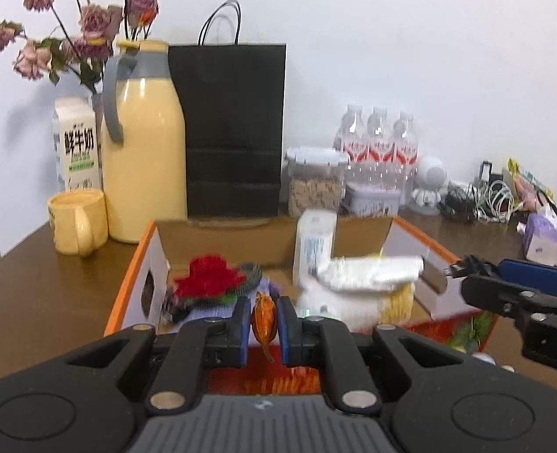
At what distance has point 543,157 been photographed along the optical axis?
76.4 centimetres

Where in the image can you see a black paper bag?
[232, 128]

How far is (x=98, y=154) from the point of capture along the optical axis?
1.725ft

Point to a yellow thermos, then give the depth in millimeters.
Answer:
(144, 150), 437 millimeters

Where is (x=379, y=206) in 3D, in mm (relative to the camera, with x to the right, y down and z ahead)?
(199, -39, 625)

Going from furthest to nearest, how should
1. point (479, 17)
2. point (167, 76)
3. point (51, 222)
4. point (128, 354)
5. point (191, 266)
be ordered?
point (479, 17) → point (167, 76) → point (51, 222) → point (191, 266) → point (128, 354)

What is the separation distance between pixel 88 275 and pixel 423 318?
0.416 m

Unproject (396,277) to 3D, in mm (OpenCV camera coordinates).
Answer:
(108, 47, 284)

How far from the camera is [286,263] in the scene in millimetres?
437

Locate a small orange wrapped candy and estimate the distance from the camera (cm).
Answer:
(264,319), 12.4 cm

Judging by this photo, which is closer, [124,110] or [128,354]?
[128,354]

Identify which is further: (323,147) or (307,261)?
(323,147)

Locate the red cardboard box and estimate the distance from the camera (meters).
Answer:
[138,277], 0.266 meters

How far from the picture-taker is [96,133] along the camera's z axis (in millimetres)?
515

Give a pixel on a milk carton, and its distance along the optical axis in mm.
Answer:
(76, 146), 489 mm

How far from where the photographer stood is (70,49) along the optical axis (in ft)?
1.527

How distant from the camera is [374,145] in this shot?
0.675 meters

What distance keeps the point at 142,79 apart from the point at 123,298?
1.127ft

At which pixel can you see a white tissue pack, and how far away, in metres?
(314, 244), 0.360 metres

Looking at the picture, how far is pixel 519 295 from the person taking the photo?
0.140 m

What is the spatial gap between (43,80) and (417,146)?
896 millimetres

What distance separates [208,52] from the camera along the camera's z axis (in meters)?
0.527

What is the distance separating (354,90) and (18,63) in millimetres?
669
